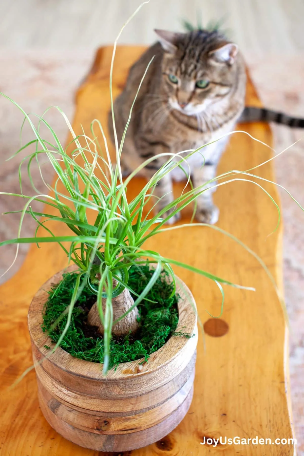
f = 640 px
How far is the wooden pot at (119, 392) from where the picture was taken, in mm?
699 mm

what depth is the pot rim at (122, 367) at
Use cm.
70.2 cm

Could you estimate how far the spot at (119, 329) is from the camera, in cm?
75.4 cm

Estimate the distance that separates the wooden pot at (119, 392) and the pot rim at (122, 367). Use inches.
1.0 in

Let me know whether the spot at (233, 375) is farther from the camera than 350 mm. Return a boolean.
true

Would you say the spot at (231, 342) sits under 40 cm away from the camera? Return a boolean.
false

